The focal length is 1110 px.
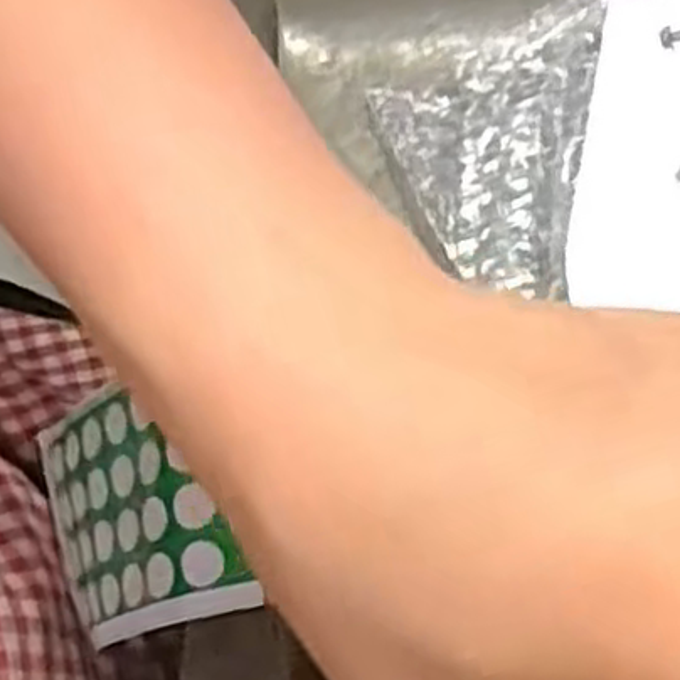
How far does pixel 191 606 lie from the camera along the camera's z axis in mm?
249

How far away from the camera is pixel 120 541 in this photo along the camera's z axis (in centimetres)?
27.3

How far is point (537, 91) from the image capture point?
9.90 inches

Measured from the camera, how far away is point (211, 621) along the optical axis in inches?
9.80

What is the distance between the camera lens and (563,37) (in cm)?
25.2

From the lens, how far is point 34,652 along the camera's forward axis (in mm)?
315

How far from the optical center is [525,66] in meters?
0.253

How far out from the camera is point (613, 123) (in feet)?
0.791

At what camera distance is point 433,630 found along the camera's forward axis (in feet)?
0.430
